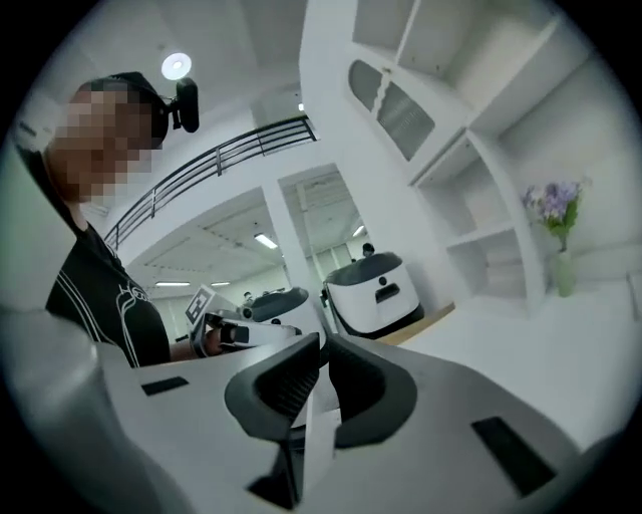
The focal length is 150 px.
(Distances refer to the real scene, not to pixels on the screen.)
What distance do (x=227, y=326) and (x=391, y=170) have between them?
1203 mm

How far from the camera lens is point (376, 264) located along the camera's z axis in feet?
2.894

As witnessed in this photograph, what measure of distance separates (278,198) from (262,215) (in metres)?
1.321

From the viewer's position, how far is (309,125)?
2.151 m

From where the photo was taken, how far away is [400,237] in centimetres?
112.6

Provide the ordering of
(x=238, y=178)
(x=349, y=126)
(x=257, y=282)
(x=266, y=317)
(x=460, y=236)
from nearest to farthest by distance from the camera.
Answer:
(x=460, y=236) → (x=266, y=317) → (x=349, y=126) → (x=238, y=178) → (x=257, y=282)

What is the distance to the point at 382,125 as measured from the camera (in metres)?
0.476

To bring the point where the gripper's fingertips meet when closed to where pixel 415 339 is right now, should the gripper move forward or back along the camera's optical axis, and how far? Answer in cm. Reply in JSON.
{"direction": "forward", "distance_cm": 32.3}

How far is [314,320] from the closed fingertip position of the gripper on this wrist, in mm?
851

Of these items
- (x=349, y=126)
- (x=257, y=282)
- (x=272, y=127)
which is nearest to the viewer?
(x=349, y=126)

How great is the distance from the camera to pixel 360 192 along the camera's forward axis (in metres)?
1.521

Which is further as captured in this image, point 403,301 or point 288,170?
point 288,170

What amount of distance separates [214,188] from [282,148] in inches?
50.16

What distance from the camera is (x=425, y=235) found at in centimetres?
84.5

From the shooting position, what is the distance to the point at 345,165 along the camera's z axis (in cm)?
158.4

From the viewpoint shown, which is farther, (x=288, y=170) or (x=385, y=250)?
(x=288, y=170)

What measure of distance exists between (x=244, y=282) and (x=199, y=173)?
4.713 m

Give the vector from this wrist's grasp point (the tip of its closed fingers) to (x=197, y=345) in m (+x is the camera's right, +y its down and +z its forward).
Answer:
(-0.145, 0.050, 0.030)

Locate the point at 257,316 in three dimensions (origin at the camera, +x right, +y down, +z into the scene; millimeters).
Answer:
(-362, 309, 766)

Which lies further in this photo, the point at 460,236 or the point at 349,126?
the point at 349,126

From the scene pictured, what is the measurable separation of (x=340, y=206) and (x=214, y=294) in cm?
368.5

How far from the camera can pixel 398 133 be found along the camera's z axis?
42.5cm

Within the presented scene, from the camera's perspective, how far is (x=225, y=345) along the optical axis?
0.157 meters

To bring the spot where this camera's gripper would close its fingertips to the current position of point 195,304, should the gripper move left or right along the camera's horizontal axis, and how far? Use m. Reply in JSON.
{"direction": "left", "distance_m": 0.183}

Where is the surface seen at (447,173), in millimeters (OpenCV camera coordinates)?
(477, -335, 430)

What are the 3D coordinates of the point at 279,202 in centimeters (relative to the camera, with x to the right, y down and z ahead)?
(-52.9, -71.1, 172.5)

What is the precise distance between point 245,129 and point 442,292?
381.1cm
